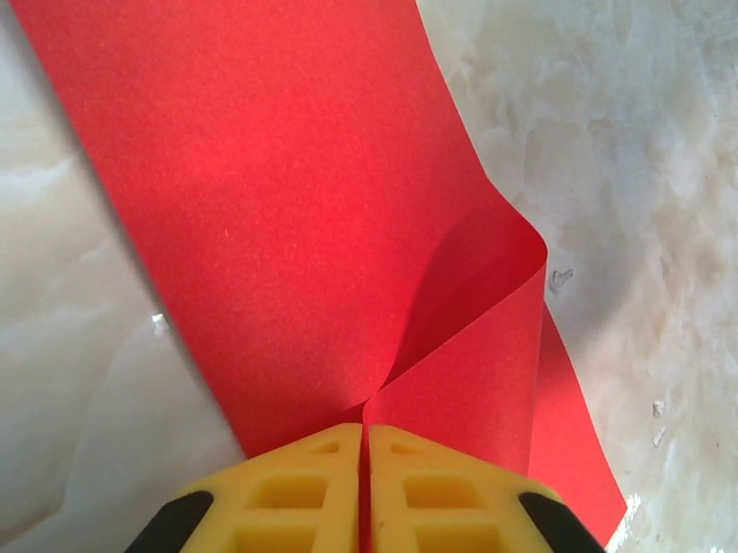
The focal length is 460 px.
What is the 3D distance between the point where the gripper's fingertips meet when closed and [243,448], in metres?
0.03

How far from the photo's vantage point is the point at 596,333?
154 millimetres

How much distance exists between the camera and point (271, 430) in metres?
0.09

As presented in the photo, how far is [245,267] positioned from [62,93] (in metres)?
0.04

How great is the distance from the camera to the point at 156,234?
82 millimetres

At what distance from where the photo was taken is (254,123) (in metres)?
0.09

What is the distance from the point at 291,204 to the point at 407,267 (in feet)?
0.11

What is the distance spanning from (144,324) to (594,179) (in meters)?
0.16

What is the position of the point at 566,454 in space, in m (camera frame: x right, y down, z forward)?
(0.062, 0.053, 0.136)

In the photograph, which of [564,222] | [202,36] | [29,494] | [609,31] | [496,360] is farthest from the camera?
[609,31]

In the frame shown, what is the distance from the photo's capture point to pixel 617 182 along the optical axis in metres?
0.17

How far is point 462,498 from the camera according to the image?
70mm

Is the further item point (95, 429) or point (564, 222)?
point (564, 222)

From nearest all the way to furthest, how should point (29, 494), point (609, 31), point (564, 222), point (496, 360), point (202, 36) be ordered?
1. point (29, 494)
2. point (202, 36)
3. point (496, 360)
4. point (564, 222)
5. point (609, 31)

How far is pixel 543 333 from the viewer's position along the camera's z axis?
0.14 meters

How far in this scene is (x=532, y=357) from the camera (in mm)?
130

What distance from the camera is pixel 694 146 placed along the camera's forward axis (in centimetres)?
22.0

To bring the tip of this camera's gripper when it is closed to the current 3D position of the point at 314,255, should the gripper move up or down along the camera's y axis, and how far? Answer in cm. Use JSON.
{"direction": "up", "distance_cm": 4.0}

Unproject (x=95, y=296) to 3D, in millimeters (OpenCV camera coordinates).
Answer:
(-45, 3, 76)

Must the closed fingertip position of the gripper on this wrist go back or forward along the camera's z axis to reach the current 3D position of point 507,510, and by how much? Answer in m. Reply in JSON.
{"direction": "back", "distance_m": 0.035}

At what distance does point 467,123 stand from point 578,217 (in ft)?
0.18

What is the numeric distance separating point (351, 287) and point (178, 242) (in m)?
0.04

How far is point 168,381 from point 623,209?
0.17m

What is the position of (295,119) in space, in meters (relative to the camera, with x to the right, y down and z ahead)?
(-0.014, -0.035, 0.099)

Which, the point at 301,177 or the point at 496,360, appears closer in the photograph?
the point at 301,177

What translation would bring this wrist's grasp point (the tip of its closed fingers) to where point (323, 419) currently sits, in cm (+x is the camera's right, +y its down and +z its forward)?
(-0.9, -0.5, 0.1)
